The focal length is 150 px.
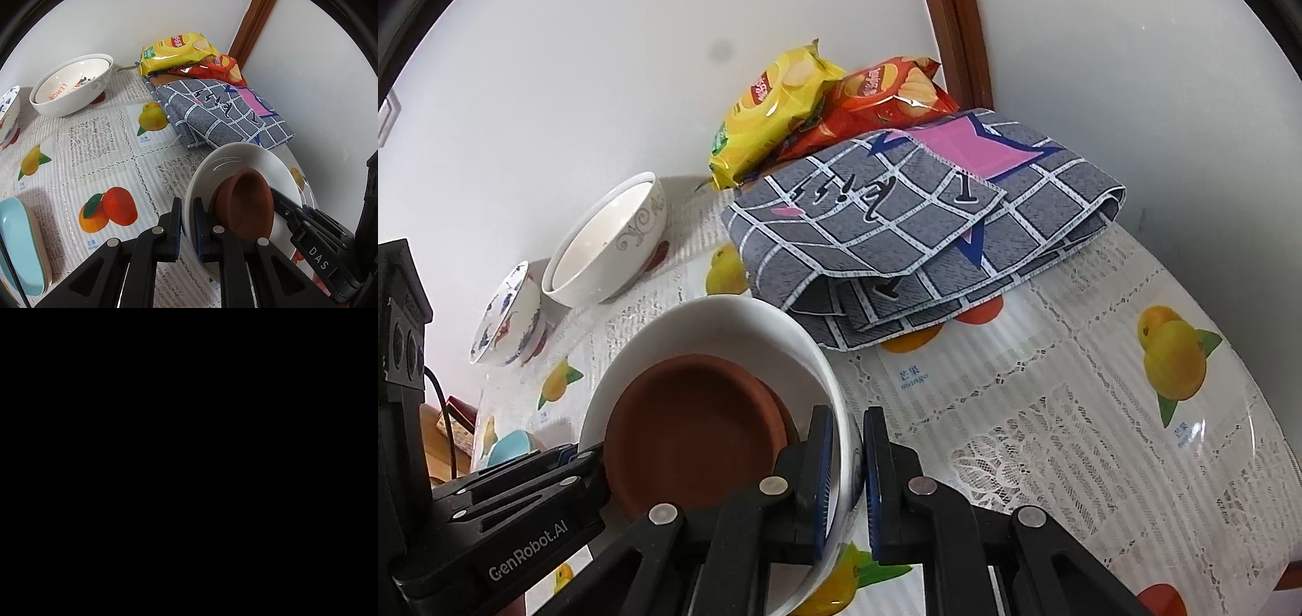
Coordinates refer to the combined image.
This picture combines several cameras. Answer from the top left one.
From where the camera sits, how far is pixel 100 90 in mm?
204

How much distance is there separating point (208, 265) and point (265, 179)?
10.7 cm

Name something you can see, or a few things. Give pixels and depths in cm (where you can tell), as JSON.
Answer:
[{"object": "large white bowl", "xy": [71, 85]}, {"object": "folded grey checked cloth", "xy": [224, 114], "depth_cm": 25.2}, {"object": "blue-patterned bowl", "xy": [7, 116]}, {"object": "yellow crisp bag", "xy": [177, 52], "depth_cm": 24.9}, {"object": "wooden post", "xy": [253, 28]}]

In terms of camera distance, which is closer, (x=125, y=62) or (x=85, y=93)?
(x=85, y=93)

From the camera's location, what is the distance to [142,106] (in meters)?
0.245

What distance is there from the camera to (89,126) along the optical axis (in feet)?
0.651

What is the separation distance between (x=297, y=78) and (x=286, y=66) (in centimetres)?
5.6

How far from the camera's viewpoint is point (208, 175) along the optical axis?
10.9 cm

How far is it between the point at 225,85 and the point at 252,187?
0.790 feet

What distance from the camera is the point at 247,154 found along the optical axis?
128 millimetres

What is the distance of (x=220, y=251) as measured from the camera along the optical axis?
0.065 meters

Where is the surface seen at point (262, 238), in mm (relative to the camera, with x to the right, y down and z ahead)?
(43, 41, 66)

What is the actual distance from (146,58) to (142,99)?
102 millimetres

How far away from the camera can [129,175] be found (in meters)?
0.187

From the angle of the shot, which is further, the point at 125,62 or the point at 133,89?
the point at 125,62

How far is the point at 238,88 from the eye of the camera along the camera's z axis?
299 millimetres

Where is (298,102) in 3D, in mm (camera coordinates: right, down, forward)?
(354, -196, 327)
